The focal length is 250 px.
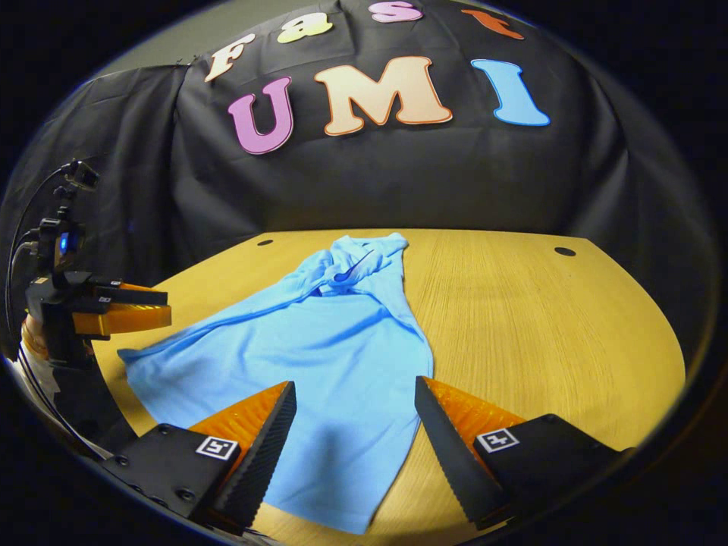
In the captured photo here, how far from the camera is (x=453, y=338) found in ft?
0.818

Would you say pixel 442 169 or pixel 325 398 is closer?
pixel 325 398

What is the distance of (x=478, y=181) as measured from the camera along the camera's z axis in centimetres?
56.0

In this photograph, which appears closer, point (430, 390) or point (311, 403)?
point (430, 390)

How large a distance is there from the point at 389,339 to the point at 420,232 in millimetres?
445

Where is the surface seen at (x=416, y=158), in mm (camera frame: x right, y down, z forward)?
(145, -353, 581)

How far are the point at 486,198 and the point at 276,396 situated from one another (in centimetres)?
67.6

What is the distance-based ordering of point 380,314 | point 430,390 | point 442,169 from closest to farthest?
point 430,390, point 380,314, point 442,169

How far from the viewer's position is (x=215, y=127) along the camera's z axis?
64.5cm

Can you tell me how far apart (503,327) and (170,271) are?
117.6 cm

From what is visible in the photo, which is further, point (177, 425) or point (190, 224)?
point (190, 224)

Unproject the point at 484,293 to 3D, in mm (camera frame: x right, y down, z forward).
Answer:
(177, 33, 323)

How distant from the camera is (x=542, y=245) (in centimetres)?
47.5

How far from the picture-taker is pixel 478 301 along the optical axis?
30.8 cm

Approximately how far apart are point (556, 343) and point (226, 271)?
2.081 feet

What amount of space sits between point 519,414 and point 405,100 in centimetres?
76.7

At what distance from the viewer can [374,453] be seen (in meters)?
0.135

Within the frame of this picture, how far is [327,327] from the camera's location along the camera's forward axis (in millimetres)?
289

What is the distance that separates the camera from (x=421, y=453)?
13.0cm

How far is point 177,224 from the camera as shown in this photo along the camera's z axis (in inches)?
33.04

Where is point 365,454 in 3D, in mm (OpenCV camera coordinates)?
(4, 155, 134)

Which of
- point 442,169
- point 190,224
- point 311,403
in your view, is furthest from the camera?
point 190,224

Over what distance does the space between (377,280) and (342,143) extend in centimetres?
50.5
